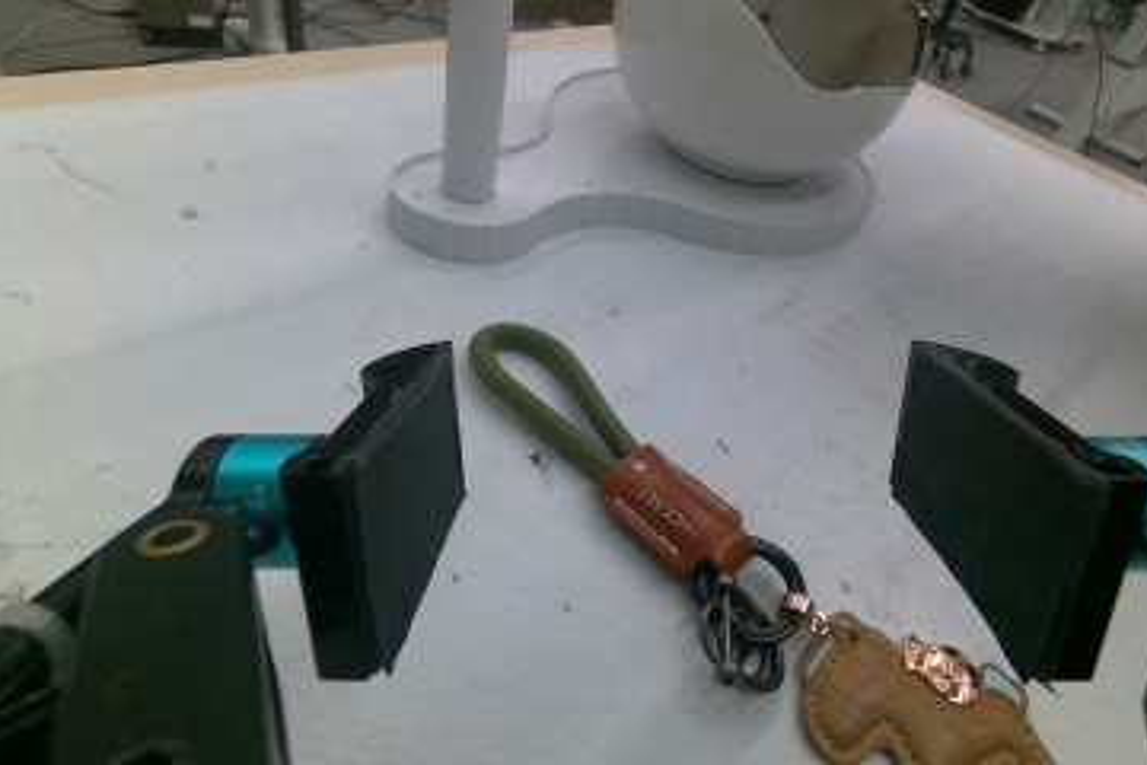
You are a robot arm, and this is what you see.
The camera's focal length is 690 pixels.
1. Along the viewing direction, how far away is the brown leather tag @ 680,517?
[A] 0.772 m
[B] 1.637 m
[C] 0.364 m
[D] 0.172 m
D
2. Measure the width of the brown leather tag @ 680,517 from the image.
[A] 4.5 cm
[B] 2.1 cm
B
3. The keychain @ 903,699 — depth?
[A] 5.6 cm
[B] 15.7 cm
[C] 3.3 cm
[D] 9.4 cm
B
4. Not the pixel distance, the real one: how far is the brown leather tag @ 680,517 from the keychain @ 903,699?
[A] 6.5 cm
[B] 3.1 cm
A
